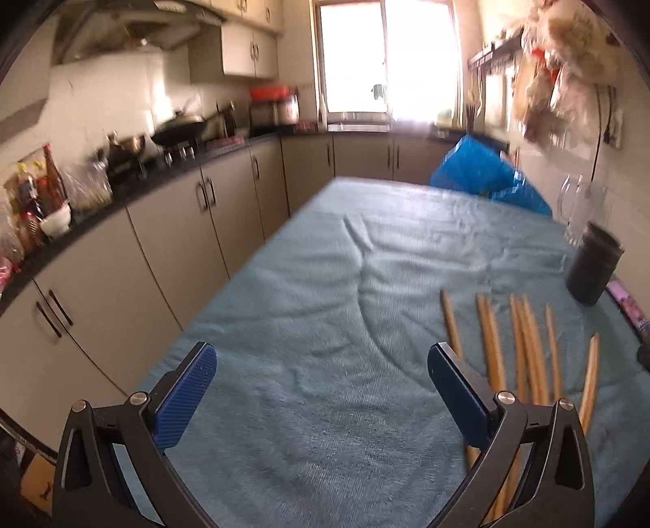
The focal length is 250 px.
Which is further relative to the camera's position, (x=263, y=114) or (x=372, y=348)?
(x=263, y=114)

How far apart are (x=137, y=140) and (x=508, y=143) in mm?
1884

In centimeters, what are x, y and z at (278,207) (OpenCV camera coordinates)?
(-30.1, -43.7, 163.6)

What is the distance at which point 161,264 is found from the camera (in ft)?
2.60

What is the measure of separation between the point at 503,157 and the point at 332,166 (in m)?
1.03

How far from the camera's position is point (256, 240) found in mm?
1457

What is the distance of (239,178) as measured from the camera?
116.2 cm

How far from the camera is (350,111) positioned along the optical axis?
5.875ft

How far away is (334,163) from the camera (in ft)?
4.83

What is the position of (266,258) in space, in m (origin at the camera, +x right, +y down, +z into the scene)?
(-0.074, -0.018, 0.323)

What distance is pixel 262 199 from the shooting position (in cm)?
141.4

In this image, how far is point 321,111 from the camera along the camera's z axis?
1559mm

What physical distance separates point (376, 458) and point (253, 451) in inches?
3.25

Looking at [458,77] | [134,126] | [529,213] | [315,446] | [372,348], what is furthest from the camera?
[458,77]

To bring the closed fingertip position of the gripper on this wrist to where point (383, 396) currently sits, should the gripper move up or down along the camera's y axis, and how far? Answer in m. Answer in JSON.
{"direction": "down", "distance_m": 0.059}

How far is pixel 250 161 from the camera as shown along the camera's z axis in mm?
1221

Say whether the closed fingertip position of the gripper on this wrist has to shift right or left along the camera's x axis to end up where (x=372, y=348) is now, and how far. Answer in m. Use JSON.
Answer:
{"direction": "right", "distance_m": 0.043}

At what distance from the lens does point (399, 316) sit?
0.767 ft

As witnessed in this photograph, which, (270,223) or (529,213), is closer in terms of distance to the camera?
(529,213)

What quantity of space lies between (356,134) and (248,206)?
76.3 cm

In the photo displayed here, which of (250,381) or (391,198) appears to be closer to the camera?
(250,381)

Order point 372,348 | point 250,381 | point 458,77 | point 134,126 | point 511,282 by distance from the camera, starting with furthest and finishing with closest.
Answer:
point 458,77
point 134,126
point 511,282
point 372,348
point 250,381

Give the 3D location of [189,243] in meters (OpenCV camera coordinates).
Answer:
(-0.553, -0.117, 0.931)

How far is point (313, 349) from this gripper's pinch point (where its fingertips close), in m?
0.08

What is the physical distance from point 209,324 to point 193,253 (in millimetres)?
863

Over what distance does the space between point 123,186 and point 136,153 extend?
0.538ft

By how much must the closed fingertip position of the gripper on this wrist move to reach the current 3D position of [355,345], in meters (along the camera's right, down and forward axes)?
(0.028, 0.029, 0.079)
